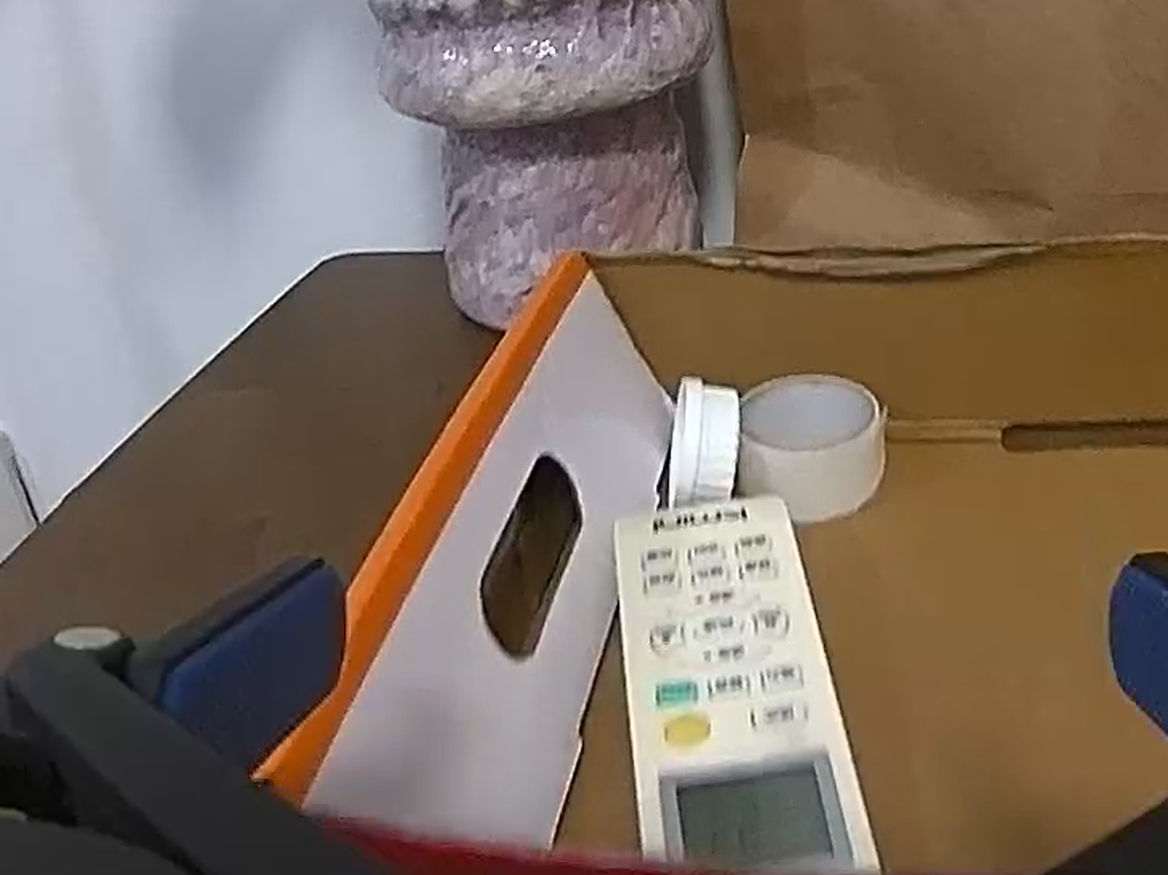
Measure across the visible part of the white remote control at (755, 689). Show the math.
True span ≈ 4.6 cm
Edge pixels: (627, 702), (831, 682)
Span in the image = √((831 - 627)² + (702 - 682)²) = 205 px
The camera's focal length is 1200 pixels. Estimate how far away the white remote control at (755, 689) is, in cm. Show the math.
Depth = focal length × true span / span in the image = 1200 × 4.6 / 205 = 26.9 cm
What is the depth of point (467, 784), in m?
0.222
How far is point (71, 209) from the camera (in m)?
0.650
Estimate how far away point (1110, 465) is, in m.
0.360
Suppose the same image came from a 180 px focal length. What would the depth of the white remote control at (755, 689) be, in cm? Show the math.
Depth = focal length × true span / span in the image = 180 × 4.6 / 205 = 4.0 cm
